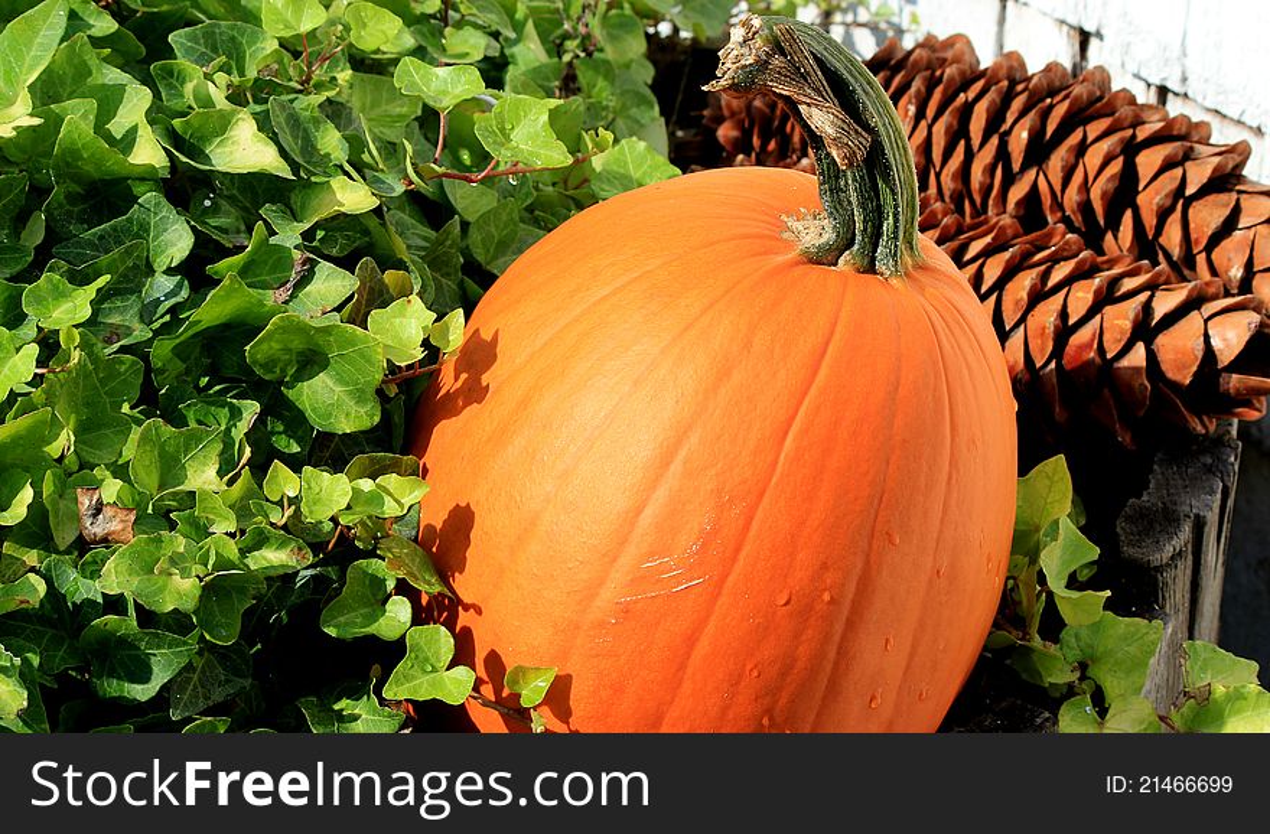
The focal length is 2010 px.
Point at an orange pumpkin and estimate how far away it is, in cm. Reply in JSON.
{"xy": [719, 472], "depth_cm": 81.7}
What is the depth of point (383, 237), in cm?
94.2
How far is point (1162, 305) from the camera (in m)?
1.072
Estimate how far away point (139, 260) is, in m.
0.852
